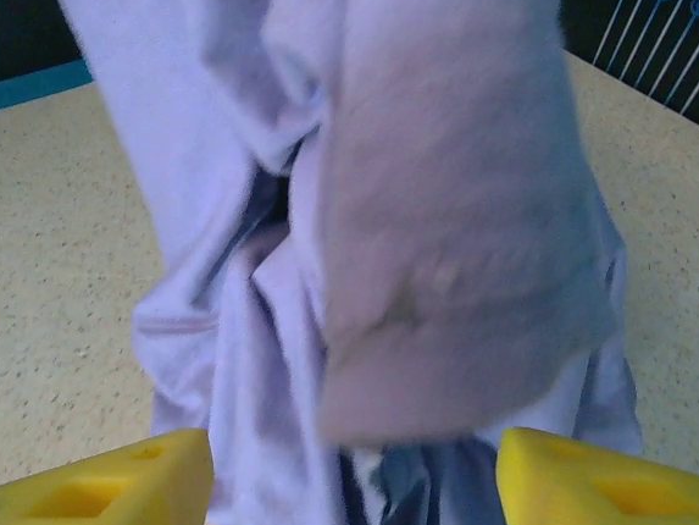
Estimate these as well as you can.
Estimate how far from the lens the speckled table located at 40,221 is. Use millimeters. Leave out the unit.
385
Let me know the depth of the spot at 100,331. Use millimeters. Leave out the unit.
319
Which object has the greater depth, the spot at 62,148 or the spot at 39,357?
spot at 62,148
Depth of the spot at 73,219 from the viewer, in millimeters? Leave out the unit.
387
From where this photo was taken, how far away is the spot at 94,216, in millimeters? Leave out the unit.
388
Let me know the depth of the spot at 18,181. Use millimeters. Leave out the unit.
417
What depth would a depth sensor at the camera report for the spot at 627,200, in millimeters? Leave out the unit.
392
